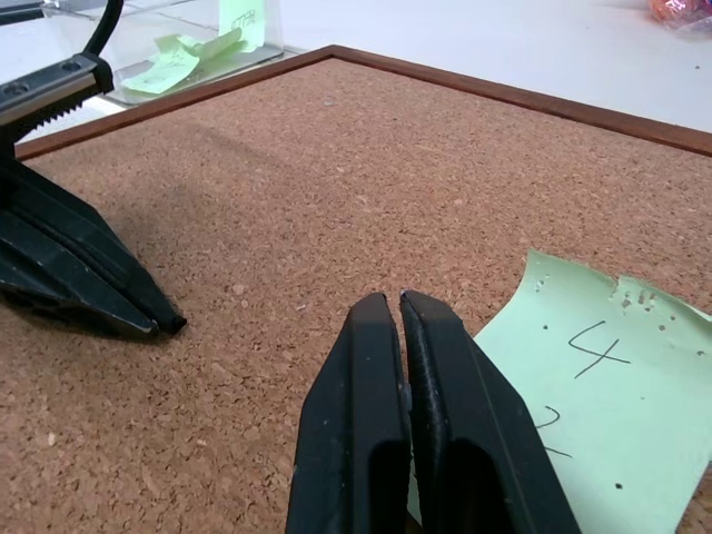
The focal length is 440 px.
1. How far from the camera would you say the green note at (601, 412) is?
9.6 cm
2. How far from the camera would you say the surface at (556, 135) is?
19.7 cm
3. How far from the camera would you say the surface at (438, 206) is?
16.0 cm
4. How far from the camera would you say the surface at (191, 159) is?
20.1 cm
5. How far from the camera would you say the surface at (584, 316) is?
11.2 cm
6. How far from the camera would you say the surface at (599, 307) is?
11.3 cm
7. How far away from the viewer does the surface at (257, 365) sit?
11.1 cm
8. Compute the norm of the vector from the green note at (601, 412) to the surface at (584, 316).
2.6 cm
